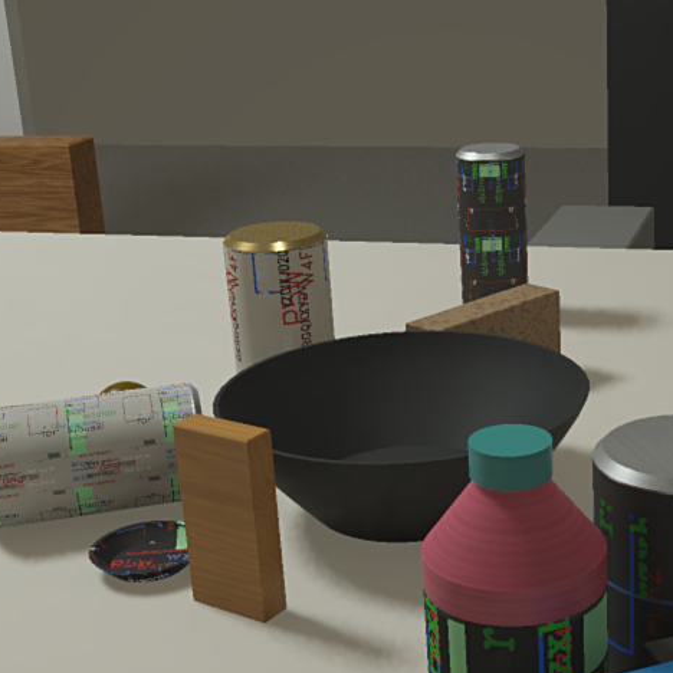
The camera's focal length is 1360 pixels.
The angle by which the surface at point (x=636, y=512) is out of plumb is 0°.
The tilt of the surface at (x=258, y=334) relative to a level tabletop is 90°.
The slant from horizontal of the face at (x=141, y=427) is 49°.
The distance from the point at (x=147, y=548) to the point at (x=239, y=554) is 0.101 m.
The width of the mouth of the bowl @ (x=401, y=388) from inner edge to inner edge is 0.199 m.
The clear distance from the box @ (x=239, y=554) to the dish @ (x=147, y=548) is 0.018 m.
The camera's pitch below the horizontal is 18°.
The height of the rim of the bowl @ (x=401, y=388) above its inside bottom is 0.058 m.
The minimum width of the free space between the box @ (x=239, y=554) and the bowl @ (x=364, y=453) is 0.026 m.
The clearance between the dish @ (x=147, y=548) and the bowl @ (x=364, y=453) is 0.042 m.
